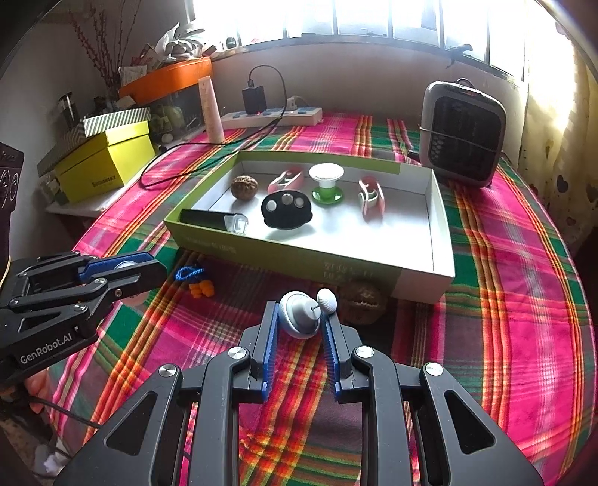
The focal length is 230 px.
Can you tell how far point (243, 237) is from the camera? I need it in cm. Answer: 16.3 centimetres.
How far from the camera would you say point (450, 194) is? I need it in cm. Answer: 23.2 centimetres.
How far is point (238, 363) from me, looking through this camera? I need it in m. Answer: 0.073 metres.
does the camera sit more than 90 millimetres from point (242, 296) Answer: Yes.
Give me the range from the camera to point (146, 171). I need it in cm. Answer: 37.6 centimetres.
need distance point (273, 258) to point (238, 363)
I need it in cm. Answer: 10.1 centimetres.
